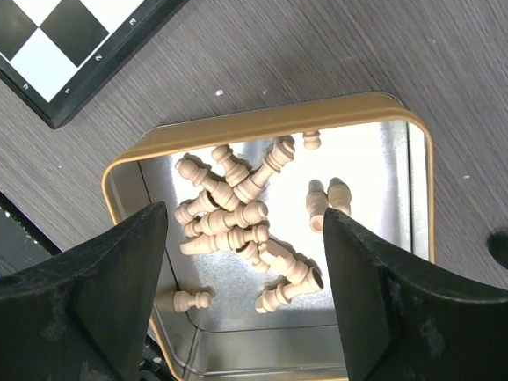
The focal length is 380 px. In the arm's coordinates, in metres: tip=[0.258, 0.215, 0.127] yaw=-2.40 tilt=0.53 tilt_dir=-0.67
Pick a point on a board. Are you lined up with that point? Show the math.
Board: at (54, 18)
Going straight down, the gripper lands at: (261, 138)
Offset right in the image ≈ -0.123 m
Offset up in the image ≈ 0.075 m
Image right, in the arm's axes = (cos(yaw), sin(yaw)) = (cos(-2.40), sin(-2.40)) = (-0.737, -0.675)
Image up, in the arm's axes = (-sin(yaw), cos(yaw)) = (0.675, -0.737)
Move = offset right × image right + offset up × image up = -0.123 × (-0.737, -0.675) + 0.075 × (0.675, -0.737) = (0.141, 0.028) m
Target = tip + move = (0.258, 0.215) + (0.141, 0.028) = (0.399, 0.243) m
Distance to move = √(0.141² + 0.028²) = 0.144 m
Lined up (within 0.02 m)? 0.144 ≥ 0.02, so no
